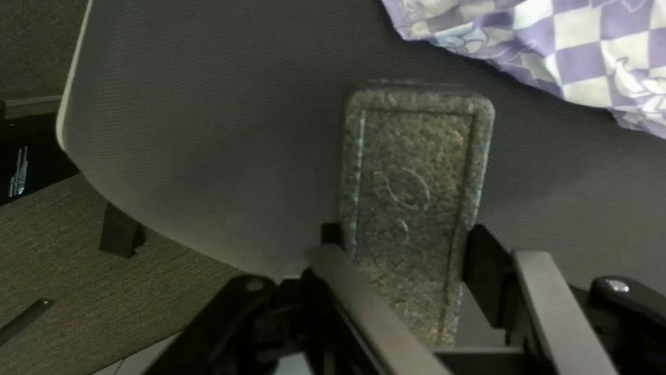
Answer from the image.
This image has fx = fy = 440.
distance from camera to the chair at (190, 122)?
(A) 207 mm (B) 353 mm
(A)
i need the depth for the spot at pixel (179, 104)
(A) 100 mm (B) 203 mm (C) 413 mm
(B)
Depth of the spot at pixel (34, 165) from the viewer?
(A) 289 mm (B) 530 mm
(B)
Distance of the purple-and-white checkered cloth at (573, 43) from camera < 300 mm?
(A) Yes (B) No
(A)
